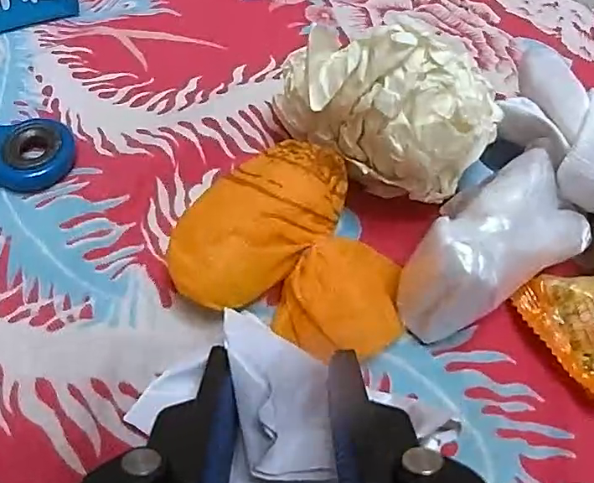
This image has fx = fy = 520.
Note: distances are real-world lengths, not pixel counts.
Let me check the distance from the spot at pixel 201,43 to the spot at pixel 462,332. 6.1in
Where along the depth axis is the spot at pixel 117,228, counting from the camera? 5.8in
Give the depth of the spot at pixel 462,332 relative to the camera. 5.9in
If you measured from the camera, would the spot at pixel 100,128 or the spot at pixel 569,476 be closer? the spot at pixel 569,476
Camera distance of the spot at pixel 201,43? 8.1in
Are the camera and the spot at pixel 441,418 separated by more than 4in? yep
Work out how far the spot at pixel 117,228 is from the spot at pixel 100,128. 1.7in
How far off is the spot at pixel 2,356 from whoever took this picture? 4.7in
